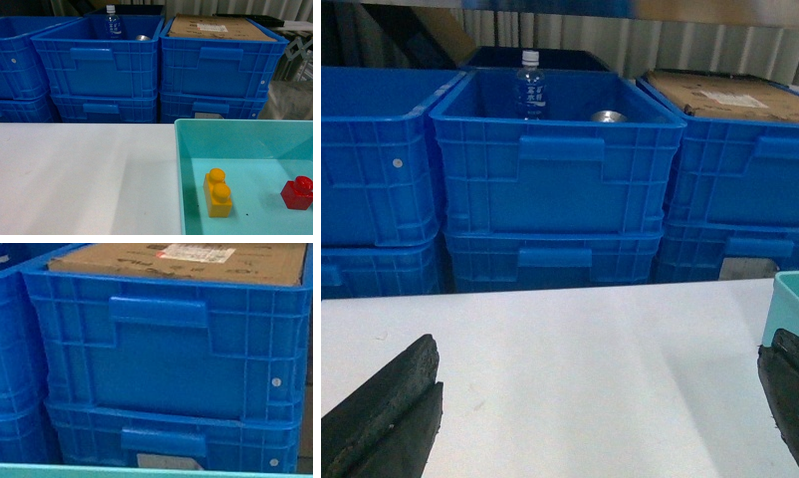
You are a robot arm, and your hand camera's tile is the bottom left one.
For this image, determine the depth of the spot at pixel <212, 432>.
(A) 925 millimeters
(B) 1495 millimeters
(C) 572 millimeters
C
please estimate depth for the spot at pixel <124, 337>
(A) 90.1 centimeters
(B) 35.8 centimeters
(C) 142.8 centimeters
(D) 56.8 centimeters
D
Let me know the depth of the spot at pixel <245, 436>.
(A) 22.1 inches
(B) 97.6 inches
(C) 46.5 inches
A
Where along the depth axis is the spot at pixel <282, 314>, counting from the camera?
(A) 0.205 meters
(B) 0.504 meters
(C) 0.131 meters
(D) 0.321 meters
B
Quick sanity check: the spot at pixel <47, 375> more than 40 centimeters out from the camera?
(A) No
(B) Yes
B
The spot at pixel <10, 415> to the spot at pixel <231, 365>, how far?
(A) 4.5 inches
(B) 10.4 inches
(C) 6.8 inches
B
